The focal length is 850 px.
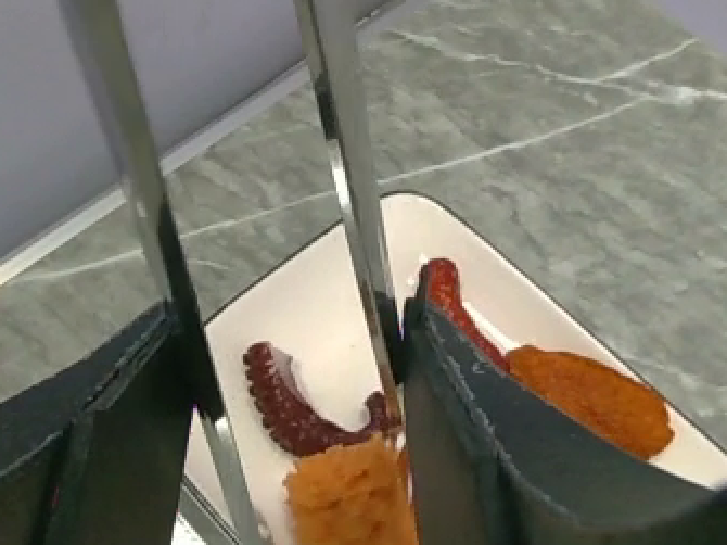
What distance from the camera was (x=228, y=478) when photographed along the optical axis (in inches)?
11.64

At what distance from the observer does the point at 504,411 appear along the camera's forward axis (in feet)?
0.311

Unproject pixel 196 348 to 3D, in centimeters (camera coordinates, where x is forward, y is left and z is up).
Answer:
(14.1, 2.8, -1.2)

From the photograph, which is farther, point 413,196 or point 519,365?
point 413,196

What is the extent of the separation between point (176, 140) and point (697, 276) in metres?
0.255

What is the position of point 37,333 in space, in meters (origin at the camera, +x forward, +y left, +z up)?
(0.340, 0.131, -0.024)

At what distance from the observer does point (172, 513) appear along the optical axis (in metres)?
0.126

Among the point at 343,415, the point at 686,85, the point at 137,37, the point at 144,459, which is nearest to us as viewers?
the point at 144,459

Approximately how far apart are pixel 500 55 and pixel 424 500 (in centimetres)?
37.4

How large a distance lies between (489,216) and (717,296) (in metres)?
0.111

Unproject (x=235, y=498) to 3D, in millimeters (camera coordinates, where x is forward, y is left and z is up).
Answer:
(294, 44, -77)

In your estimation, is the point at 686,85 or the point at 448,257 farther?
the point at 686,85

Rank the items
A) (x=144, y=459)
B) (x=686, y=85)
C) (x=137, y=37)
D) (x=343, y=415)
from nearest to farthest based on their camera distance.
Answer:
(x=144, y=459) → (x=343, y=415) → (x=137, y=37) → (x=686, y=85)

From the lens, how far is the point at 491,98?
0.435 meters

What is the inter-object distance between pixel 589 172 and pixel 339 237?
0.146 metres

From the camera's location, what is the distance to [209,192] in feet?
1.255

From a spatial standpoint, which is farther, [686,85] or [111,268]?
[686,85]

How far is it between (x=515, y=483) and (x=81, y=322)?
0.301m

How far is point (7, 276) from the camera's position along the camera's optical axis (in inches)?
13.82

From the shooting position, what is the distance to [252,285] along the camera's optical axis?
1.085 feet

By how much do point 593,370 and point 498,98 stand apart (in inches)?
6.52

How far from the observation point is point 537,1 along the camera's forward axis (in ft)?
1.561

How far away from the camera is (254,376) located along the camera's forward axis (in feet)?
1.036
